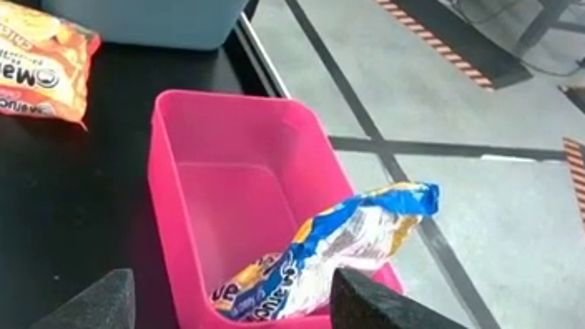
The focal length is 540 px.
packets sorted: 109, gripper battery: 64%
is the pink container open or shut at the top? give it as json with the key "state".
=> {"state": "open"}
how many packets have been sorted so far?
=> 109 packets
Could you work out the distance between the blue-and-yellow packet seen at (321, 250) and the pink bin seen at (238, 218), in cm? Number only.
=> 16.1
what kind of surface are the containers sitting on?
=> they're on a black tabletop.
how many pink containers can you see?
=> just one
